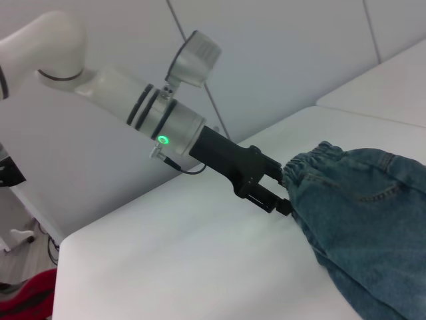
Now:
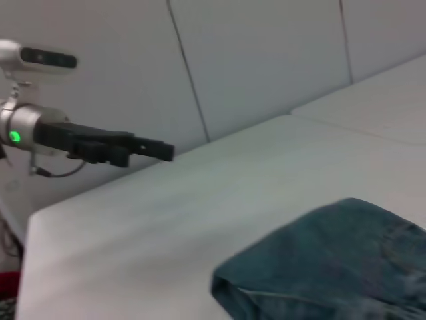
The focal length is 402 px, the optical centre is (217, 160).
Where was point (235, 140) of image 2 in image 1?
[257, 140]
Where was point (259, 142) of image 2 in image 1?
[283, 141]
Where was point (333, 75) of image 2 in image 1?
[359, 56]
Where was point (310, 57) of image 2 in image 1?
[331, 40]
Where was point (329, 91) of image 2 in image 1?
[356, 74]
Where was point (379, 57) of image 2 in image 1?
[408, 30]
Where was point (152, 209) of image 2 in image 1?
[174, 229]
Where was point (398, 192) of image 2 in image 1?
out of view
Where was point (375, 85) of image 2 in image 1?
[407, 63]
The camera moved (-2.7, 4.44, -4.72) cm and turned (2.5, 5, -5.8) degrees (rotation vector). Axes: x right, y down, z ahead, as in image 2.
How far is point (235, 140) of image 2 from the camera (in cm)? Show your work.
Same point in image 1: (257, 140)
Lens distortion: small
Without the rotation = (257, 140) rotated by (-2.5, -5, 5.8) degrees = (223, 160)
Shift in y = 160 - 140 = 20 px
Pixels from centre = 160 - 160 = 0 px
Depth = (focal length · move down - pixels from centre · move ahead) / shift = (402 · 4.44 - 0 · (-4.72)) / 20 = (1784.88 - 0) / 20 = 1784.88 / 20 = 89.2 cm
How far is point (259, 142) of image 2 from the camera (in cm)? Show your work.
Same point in image 1: (283, 141)
Lens distortion: small
Without the rotation = (283, 141) rotated by (-2.5, -5, 5.8) degrees = (248, 164)
Shift in y = 164 - 142 = 22 px
Pixels from centre = 164 - 160 = 4 px
Depth = (focal length · move down - pixels from centre · move ahead) / shift = (402 · 4.44 - 4 · (-4.72)) / 22 = (1784.88 - (-18.88)) / 22 = 1803.76 / 22 = 82.0 cm
